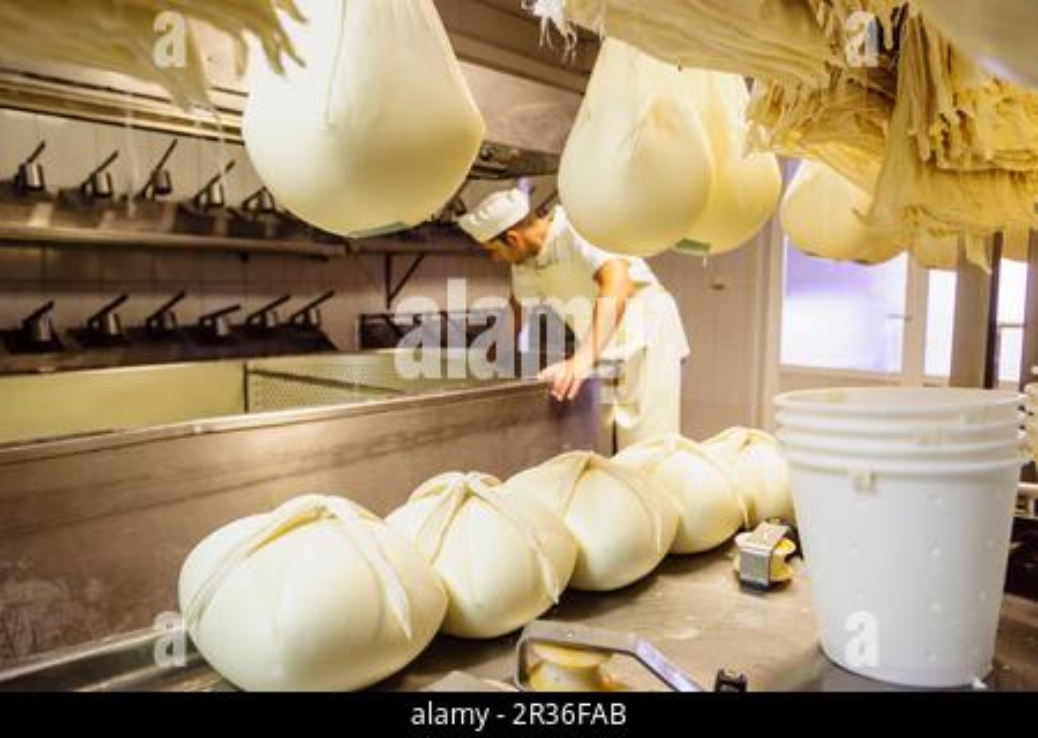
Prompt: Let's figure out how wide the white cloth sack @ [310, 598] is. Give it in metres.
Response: Around 0.288m

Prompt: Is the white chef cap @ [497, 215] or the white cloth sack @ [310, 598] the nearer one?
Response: The white cloth sack

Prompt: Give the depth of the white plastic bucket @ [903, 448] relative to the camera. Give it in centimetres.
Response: Around 111.7cm

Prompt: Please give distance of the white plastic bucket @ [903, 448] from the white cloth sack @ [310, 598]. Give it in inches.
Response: Around 25.8in

